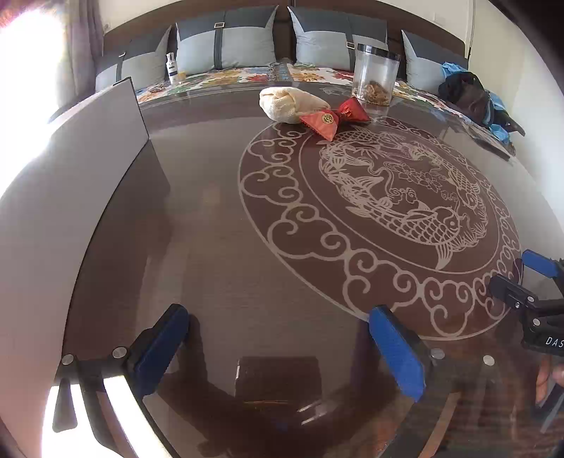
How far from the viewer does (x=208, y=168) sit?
0.192m

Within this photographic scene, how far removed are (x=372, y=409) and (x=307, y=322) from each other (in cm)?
6.5

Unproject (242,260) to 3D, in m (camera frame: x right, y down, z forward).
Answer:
(-0.024, 0.016, 0.134)

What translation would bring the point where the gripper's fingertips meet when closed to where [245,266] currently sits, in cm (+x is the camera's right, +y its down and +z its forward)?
(-2.2, -1.6, 0.2)

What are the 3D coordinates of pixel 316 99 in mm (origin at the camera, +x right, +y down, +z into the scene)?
(45, -171, 231)

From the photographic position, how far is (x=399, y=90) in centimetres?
70.1

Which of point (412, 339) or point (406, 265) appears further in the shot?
point (406, 265)

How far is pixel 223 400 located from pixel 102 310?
105 millimetres

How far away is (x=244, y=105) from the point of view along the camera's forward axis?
0.969 ft

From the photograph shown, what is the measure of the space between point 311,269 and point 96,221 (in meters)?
0.199

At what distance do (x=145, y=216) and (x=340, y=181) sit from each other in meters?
0.171

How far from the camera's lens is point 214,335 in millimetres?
107

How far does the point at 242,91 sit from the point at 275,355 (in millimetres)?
429

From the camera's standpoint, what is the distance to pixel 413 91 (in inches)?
29.69

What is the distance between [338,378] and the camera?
0.093 metres

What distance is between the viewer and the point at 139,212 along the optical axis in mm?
160

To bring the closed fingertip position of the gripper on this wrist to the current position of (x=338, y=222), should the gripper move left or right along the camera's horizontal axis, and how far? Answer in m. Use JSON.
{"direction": "right", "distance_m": 0.042}

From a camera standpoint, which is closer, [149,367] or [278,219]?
[149,367]

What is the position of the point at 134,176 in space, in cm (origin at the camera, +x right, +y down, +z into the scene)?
(-16.1, -6.6, 19.3)

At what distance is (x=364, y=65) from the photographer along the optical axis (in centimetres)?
29.0

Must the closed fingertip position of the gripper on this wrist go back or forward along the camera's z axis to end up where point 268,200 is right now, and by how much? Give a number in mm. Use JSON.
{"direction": "forward", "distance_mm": 35}

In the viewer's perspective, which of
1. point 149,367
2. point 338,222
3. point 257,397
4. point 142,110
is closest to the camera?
point 149,367

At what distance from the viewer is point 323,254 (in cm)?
13.7

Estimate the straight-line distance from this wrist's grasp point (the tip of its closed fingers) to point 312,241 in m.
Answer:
0.040

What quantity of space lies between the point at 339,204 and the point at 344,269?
0.056 meters

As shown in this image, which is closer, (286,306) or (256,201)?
(286,306)

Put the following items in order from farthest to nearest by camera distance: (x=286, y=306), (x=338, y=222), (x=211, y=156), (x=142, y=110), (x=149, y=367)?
(x=142, y=110), (x=211, y=156), (x=338, y=222), (x=286, y=306), (x=149, y=367)
